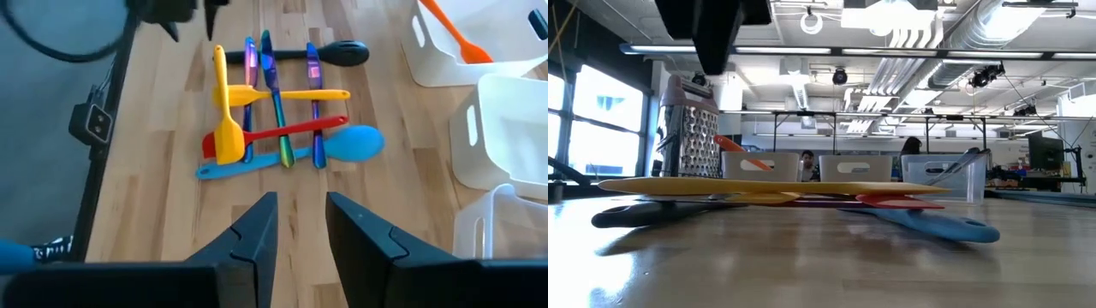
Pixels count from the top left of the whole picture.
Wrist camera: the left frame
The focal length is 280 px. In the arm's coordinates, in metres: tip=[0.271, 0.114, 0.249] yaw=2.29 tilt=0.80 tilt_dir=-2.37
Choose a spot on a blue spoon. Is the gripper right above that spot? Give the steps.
Blue spoon: pixel (355, 143)
Spot straight below the gripper: (298, 257)
Error right in the picture ≈ 0.088 m
Error up in the picture ≈ 0.157 m
Picture right, in the arm's axes = (cos(yaw), sin(yaw)) = (cos(2.29), sin(2.29)) = (-0.659, 0.752)
Picture up, in the arm's axes = (-sin(yaw), cos(yaw)) = (-0.752, -0.659)
Move = error right * picture right + error up * picture up = 0.088 * (-0.659, 0.752) + 0.157 * (-0.752, -0.659) = (-0.176, -0.037) m
Goal = tip + move = (0.271, 0.114) + (-0.176, -0.037) = (0.095, 0.077) m
Distance to move = sqrt((-0.176)^2 + (-0.037)^2) = 0.180 m
Lined up (within 0.02 m)? 0.180 >= 0.02, so no
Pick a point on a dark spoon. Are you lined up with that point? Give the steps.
Dark spoon: pixel (343, 54)
Spot straight below the gripper: (298, 257)
Error right in the picture ≈ 0.086 m
Error up in the picture ≈ 0.321 m
Picture right, in the arm's axes = (cos(yaw), sin(yaw)) = (cos(2.29), sin(2.29)) = (-0.659, 0.752)
Picture up, in the arm's axes = (-sin(yaw), cos(yaw)) = (-0.752, -0.659)
Move = error right * picture right + error up * picture up = 0.086 * (-0.659, 0.752) + 0.321 * (-0.752, -0.659) = (-0.298, -0.147) m
Goal = tip + move = (0.271, 0.114) + (-0.298, -0.147) = (-0.027, -0.033) m
Distance to move = sqrt((-0.298)^2 + (-0.147)^2) = 0.332 m
Lined up (within 0.02 m)? 0.332 >= 0.02, so no
